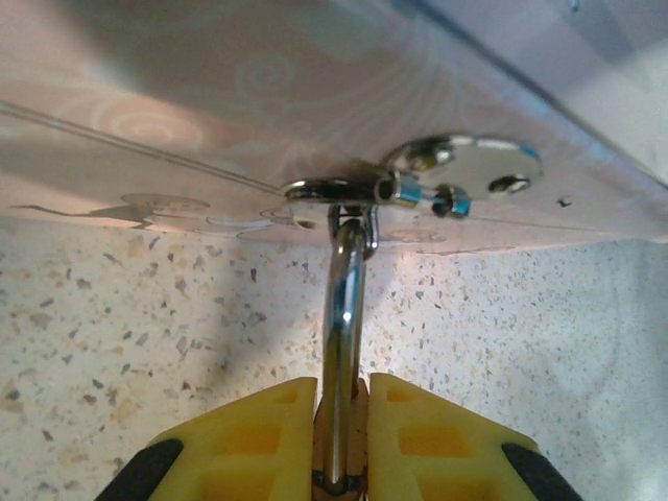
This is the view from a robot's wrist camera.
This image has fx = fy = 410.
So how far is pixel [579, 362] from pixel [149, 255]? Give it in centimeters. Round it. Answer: roughly 26 cm
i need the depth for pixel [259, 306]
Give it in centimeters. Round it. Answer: Roughly 11 cm.
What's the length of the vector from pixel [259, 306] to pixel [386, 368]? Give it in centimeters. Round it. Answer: Best guess: 5 cm.
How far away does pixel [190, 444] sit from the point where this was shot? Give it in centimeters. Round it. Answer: It's about 6 cm away.
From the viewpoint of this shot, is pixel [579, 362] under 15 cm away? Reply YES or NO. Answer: NO
